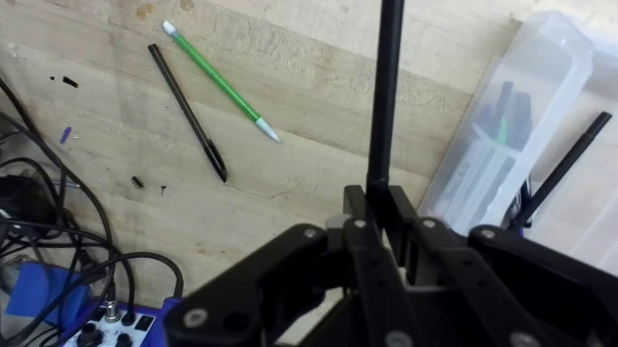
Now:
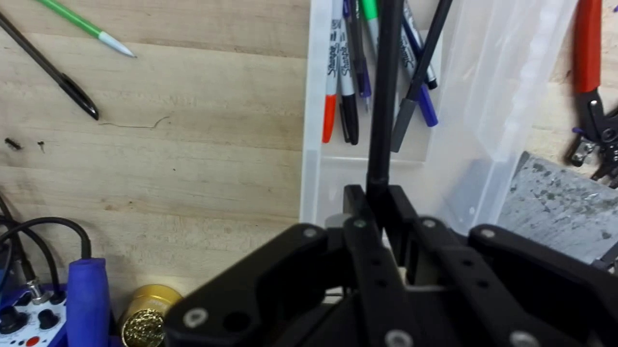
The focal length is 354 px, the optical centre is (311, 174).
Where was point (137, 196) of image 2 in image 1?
[231, 247]
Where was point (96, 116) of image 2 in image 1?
[224, 178]
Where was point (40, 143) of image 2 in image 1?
[163, 187]
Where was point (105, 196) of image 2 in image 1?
[202, 241]
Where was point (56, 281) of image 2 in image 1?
[131, 302]
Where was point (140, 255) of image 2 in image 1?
hidden
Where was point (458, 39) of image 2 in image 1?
[560, 194]
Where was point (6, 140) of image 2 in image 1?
[132, 177]
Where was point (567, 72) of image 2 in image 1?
out of view
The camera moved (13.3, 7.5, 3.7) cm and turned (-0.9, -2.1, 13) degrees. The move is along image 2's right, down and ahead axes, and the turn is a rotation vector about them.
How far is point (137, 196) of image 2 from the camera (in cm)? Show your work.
Match in image 1: (231, 247)
Lens distortion: small
Corrected for the turn = (231, 247) rotated by (0.9, 2.1, -13) degrees = (262, 255)
Parallax in x = 262 − 137 = 125 px
Pixels from centre = 262 − 311 = -49 px
Depth = (focal length × move right − pixels from centre × move ahead) ÷ parallax = (354 × 13.3 − (-49) × 3.7) ÷ 125 = (4708.2 − (-181.3)) ÷ 125 = 4889.5 ÷ 125 = 39.1 cm
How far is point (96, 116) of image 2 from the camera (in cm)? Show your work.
Match in image 1: (224, 178)
Lens distortion: small
Corrected for the turn = (224, 178) rotated by (0.9, 2.1, -13) degrees = (240, 190)
Parallax in x = 240 − 96 = 144 px
Pixels from centre = 240 − 311 = -71 px
Depth = (focal length × move right − pixels from centre × move ahead) ÷ parallax = (354 × 13.3 − (-71) × 3.7) ÷ 144 = (4708.2 − (-262.7)) ÷ 144 = 4970.9 ÷ 144 = 34.5 cm
